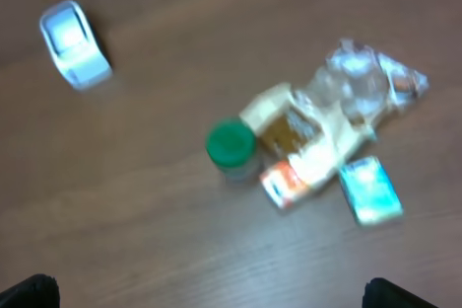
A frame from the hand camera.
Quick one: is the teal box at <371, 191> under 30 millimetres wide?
no
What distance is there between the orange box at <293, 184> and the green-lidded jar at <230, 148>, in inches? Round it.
4
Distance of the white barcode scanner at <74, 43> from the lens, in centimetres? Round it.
60
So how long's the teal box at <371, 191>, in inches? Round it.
3
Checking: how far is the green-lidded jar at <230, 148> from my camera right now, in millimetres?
410
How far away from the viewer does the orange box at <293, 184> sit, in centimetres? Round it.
42
